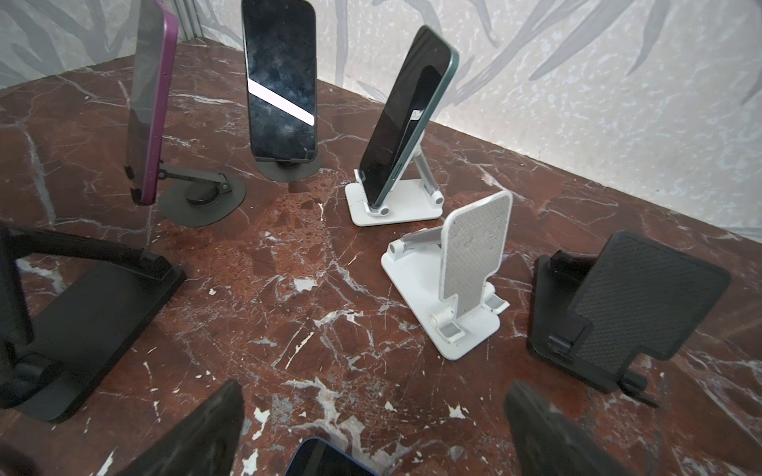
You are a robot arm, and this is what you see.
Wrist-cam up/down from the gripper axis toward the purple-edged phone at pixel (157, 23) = up
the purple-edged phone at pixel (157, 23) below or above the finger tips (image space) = above
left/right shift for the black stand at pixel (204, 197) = left by 7 inches
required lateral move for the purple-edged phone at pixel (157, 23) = left
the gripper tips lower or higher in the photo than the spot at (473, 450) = higher
